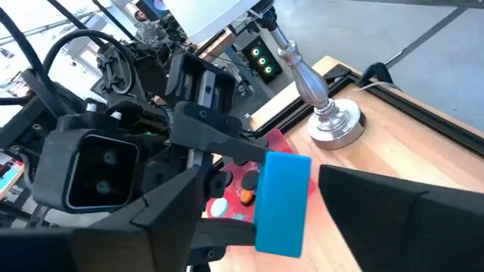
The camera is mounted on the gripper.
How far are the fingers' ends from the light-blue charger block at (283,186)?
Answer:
0.4 in
